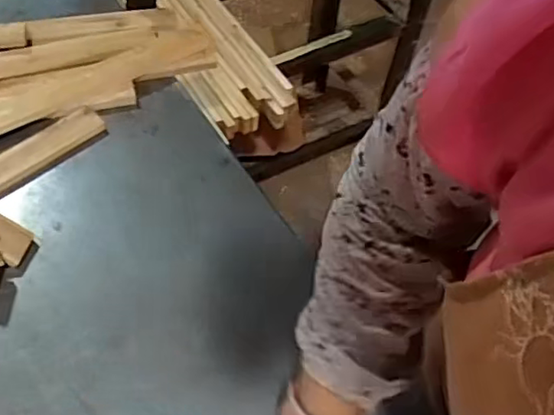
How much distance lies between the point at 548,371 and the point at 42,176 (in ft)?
1.921

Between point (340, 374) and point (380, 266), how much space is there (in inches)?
3.10

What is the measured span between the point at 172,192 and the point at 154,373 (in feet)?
0.692

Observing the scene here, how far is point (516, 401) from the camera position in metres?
0.279

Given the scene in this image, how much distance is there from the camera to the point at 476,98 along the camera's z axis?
0.240m

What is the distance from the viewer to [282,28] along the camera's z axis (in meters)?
1.893

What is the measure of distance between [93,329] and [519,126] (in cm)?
50.2

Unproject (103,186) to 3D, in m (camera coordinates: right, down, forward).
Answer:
(-0.212, -0.026, 0.706)

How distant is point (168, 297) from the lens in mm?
652

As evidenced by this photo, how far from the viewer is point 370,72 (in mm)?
1754

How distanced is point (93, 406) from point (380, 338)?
289 millimetres

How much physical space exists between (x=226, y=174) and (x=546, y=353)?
50.7 centimetres

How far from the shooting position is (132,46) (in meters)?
0.799

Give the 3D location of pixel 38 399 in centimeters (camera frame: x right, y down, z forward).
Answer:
(-22.9, 18.0, 57.4)

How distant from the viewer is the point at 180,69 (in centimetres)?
80.9

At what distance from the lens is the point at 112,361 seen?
609 mm

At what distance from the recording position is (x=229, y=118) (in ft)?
3.364

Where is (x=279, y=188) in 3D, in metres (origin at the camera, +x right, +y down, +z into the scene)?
(-0.005, -0.056, 1.582)
